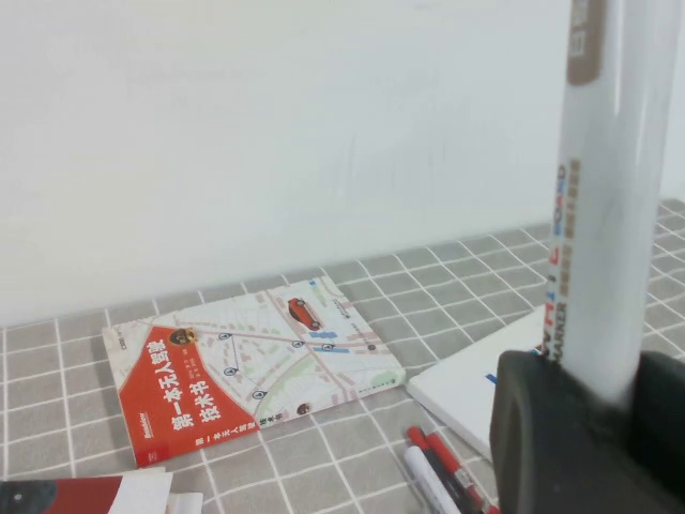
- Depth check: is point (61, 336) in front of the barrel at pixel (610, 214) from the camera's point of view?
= Nope.
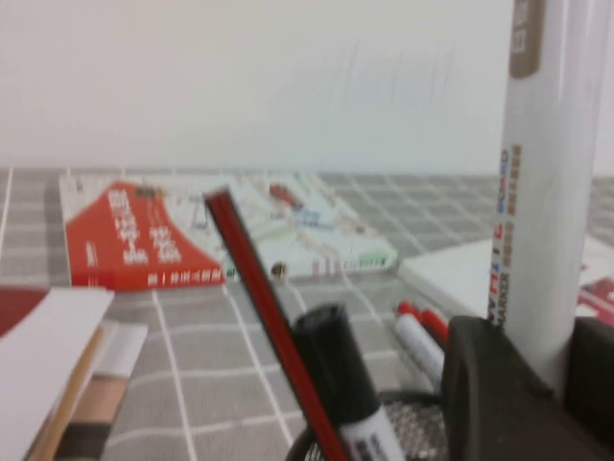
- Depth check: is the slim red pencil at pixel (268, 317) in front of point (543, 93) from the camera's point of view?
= Nope.
